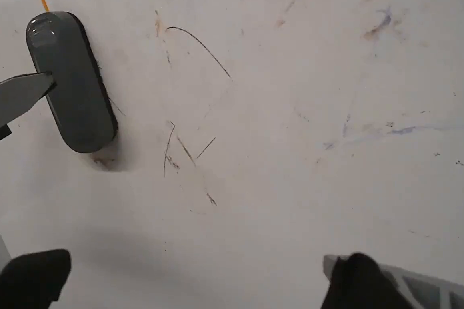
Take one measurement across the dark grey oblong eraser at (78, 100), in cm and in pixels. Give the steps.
Physical size ≈ 12.3 cm
Opposite edges: (47, 12), (96, 150)
Apparent size = √((96 - 47)² + (150 - 12)²) = 146 px
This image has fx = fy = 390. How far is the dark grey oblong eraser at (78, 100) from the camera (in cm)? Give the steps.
Depth = focal length × physical size / apparent size = 390 × 12.3 / 146 = 32.9 cm
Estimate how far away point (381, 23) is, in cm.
21.2
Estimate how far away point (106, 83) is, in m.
0.338
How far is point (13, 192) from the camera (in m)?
0.497
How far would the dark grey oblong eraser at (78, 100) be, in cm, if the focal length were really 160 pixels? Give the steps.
Depth = focal length × physical size / apparent size = 160 × 12.3 / 146 = 13.5 cm
